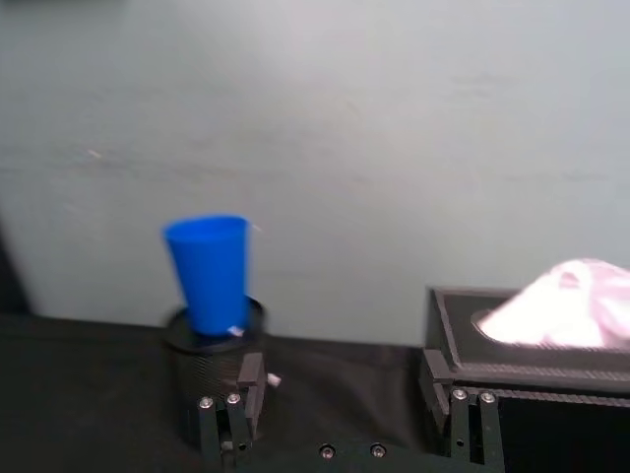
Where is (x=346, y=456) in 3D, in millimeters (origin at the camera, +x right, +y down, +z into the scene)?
(9, 59, 104)

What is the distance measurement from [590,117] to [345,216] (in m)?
0.388

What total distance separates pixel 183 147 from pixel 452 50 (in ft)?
1.538

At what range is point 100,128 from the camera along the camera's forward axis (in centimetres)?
71.9

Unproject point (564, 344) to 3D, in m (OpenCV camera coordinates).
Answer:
(0.178, 0.076, 0.273)

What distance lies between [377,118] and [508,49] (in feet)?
0.664

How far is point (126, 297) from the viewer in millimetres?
844

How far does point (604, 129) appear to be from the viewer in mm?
550

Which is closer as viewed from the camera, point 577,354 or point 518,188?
point 577,354

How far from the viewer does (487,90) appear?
56.3 centimetres

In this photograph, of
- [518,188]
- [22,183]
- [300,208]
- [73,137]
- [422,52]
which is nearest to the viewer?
[422,52]

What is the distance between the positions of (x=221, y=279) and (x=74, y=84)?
637 mm

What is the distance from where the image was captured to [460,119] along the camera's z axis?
0.584m

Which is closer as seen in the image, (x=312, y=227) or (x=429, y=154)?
(x=429, y=154)

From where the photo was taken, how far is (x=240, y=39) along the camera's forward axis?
613 mm

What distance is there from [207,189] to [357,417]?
0.507 metres

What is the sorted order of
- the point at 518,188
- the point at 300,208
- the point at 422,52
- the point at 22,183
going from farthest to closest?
the point at 22,183
the point at 300,208
the point at 518,188
the point at 422,52

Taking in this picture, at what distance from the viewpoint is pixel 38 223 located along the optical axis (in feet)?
2.708

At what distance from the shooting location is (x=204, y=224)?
0.320 meters

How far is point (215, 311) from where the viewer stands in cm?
29.2

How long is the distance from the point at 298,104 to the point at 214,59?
0.159m

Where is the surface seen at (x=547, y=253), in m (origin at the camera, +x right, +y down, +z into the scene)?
(0.380, 0.027, 0.626)

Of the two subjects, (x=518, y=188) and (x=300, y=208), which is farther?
(x=300, y=208)
